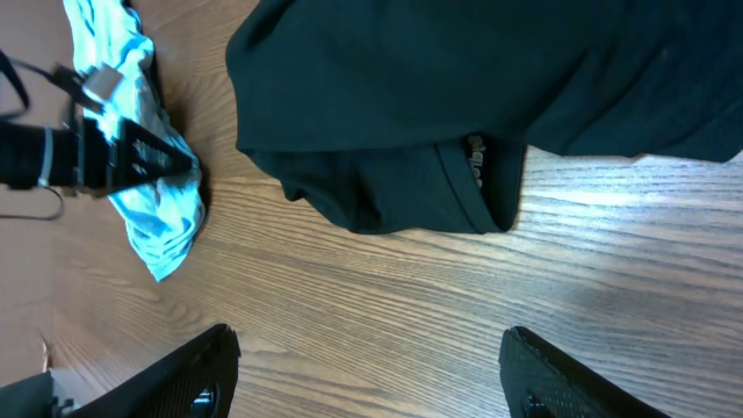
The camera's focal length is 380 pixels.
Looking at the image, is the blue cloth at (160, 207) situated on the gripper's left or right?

The answer is left.

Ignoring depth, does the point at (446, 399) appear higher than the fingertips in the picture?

No.

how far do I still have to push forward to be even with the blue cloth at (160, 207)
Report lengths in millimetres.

Close to 338mm.

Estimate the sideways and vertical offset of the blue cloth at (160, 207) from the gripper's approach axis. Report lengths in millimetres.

Move the gripper 253mm left and 117mm down.

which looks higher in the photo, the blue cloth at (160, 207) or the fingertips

The blue cloth at (160, 207) is higher in the photo.

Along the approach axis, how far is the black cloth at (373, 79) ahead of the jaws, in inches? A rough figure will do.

Approximately 6in.

